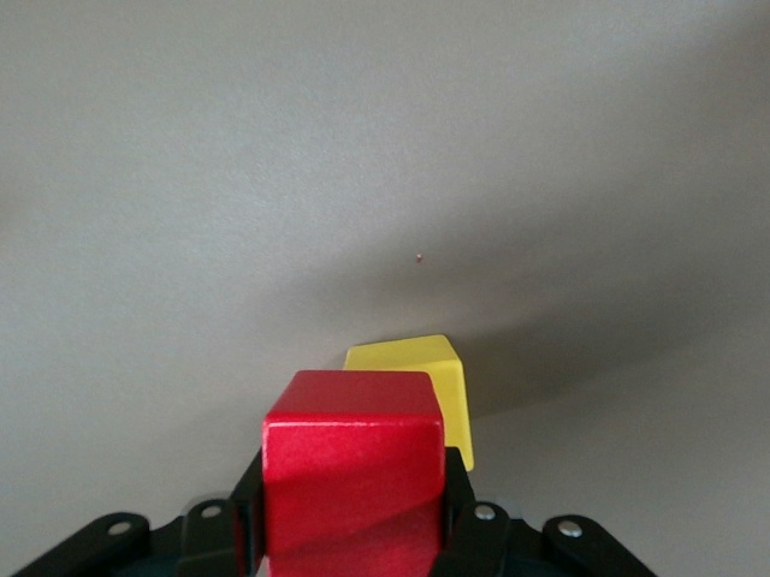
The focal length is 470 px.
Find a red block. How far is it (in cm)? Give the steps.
Position in the image: (351, 438)
Edge pixels: (264, 473), (443, 473)
Span in the image = 443 - 264 = 179 px
Actual span ≈ 5.0 cm
Distance from the camera = focal length * actual span / span in the image = 470 * 5.0 / 179 = 13.1 cm
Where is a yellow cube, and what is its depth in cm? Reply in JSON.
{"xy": [431, 355], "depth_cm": 20.3}
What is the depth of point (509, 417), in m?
0.243
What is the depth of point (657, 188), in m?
0.228
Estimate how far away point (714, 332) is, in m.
0.239
